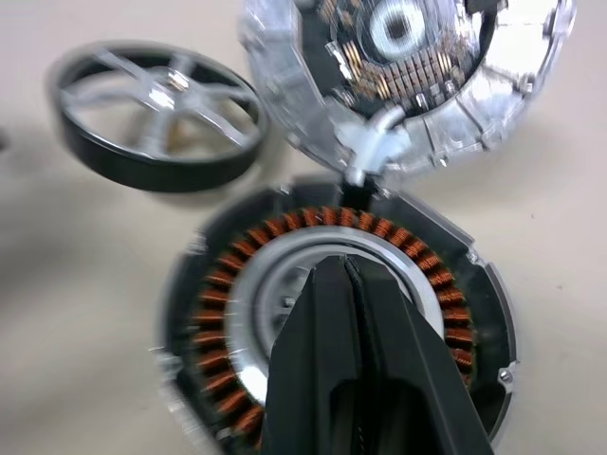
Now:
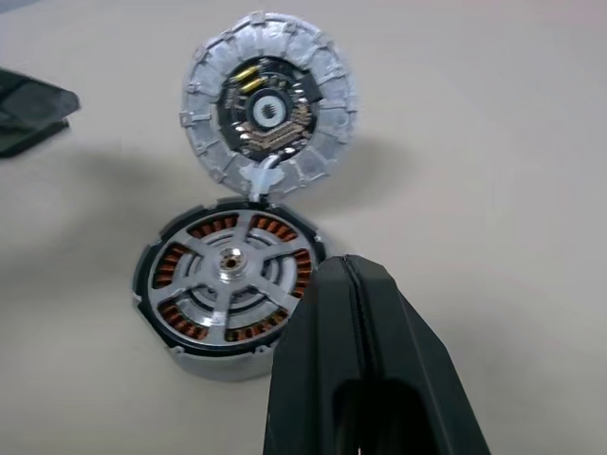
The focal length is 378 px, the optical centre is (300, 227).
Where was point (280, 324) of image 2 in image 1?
hidden
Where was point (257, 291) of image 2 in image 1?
hidden
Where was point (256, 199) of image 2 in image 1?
[358, 180]
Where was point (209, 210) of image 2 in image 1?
[278, 198]
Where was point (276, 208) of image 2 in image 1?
[390, 197]
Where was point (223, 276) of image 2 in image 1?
hidden
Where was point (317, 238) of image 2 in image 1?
[471, 257]
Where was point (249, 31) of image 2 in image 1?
out of view
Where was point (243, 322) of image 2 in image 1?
hidden
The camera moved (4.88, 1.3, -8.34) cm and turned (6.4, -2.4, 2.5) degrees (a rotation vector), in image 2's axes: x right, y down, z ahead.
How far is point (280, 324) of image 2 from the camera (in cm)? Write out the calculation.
Match in image 1: hidden, so can't triangulate
Depth by eye ≈ 16.7 cm
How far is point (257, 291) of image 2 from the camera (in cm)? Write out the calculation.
Match in image 1: hidden, so can't triangulate
Depth by eye ≈ 18.0 cm
